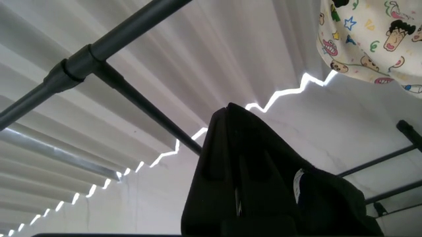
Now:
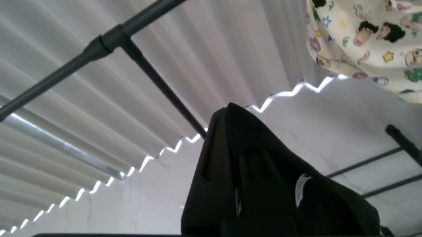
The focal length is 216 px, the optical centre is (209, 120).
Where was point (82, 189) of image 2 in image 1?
[77, 194]
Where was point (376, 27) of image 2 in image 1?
[413, 27]
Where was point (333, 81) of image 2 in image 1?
[339, 72]
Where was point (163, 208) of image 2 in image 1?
[163, 211]
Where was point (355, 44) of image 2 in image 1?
[385, 49]
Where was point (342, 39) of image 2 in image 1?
[370, 44]
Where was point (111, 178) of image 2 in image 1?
[107, 180]
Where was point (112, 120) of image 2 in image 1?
[103, 123]
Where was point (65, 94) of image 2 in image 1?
[48, 100]
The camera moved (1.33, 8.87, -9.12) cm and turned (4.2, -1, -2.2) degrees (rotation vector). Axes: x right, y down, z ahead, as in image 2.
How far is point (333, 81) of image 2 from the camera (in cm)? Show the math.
Same point in image 1: (339, 72)
Lens distortion: small
With the camera's turn undone = (339, 72) rotated by (-4.2, 1, 2.2) degrees = (344, 93)
Parallax in y = 93 - 81 = 12 px
Pixels from centre = 93 - 120 = -27 px
Depth = (focal length * move down - pixels from centre * move ahead) / parallax = (216 * 8.87 - (-27) * (-9.12)) / 12 = (1915.92 - 246.24) / 12 = 1669.68 / 12 = 139.1 cm
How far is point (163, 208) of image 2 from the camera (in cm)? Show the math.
Same point in image 1: (163, 211)
Lens distortion: small
With the camera's turn undone = (163, 211) rotated by (-4.2, 1, 2.2) degrees = (162, 228)
Parallax in y = 228 - 208 = 20 px
Pixels from centre = 228 - 120 = 108 px
Depth = (focal length * move down - pixels from centre * move ahead) / parallax = (216 * 8.87 - 108 * (-9.12)) / 20 = (1915.92 - (-984.96)) / 20 = 2900.88 / 20 = 145.0 cm
